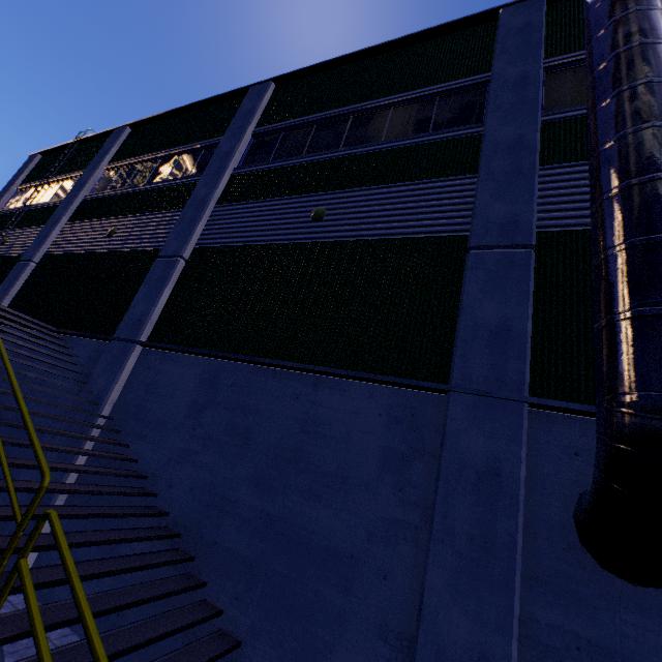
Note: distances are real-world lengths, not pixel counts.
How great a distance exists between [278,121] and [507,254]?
8.64 metres

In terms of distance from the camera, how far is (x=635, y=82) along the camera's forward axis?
4266mm

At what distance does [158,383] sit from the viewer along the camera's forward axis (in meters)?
7.24

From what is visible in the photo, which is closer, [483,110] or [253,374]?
[253,374]

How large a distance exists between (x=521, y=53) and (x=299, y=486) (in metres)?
9.96

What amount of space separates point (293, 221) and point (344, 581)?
7.03m

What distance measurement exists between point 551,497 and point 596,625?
117cm

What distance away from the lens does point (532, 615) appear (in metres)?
3.57

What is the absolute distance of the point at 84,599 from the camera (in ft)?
8.91

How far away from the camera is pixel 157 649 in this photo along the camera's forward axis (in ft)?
15.8

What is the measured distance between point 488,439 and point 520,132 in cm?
577

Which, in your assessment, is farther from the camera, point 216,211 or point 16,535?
point 216,211

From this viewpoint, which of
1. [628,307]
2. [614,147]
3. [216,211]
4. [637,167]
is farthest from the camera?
[216,211]

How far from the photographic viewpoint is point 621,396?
3.03 metres

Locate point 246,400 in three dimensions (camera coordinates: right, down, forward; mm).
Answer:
(-1573, 1303, 6176)

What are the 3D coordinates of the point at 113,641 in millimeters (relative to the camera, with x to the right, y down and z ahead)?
(-2289, 3268, 3480)

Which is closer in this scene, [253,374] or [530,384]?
[530,384]

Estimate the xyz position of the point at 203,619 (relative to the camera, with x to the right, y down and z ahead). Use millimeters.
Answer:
(-1688, 3808, 4375)

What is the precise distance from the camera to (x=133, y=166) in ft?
44.2

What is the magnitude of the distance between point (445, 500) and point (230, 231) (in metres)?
7.80

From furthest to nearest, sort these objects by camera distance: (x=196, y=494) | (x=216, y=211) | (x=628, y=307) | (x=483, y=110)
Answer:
1. (x=216, y=211)
2. (x=483, y=110)
3. (x=196, y=494)
4. (x=628, y=307)

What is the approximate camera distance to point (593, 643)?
3320 mm

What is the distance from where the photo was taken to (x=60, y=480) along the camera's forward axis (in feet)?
22.1
